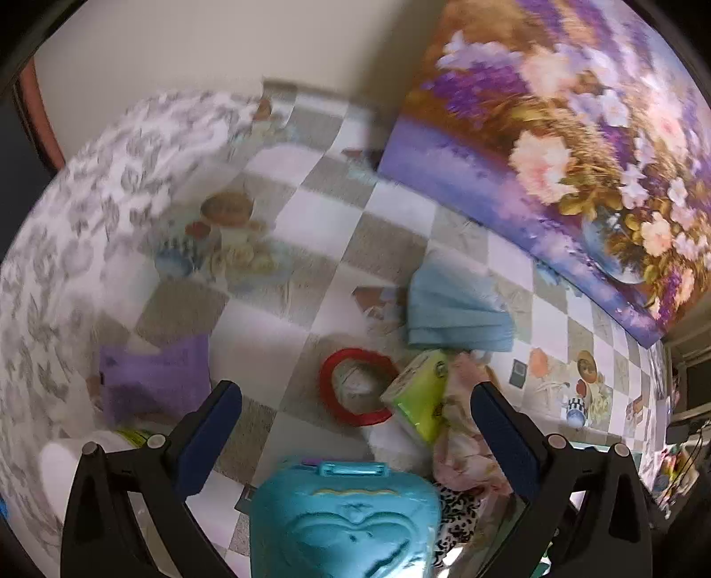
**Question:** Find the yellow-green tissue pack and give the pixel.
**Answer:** column 420, row 396

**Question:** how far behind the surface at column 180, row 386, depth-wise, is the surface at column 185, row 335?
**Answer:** 35 mm.

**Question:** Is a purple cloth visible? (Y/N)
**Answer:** Y.

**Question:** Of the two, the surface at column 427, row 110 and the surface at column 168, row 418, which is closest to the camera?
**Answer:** The surface at column 168, row 418.

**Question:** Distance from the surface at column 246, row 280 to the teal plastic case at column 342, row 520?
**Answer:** 175 mm.

